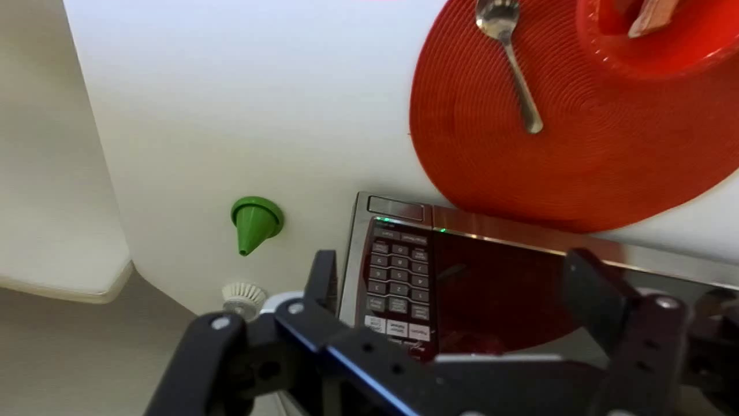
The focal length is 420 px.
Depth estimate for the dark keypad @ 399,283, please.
40.3 cm

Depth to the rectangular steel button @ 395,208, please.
47.9 cm

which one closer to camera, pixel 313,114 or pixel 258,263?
Pixel 313,114

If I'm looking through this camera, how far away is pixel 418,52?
40.8 cm

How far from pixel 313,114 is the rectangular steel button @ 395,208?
13.8 cm

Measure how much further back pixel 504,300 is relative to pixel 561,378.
33.4 cm

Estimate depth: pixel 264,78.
44.0 cm

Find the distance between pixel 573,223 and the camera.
52.4 cm

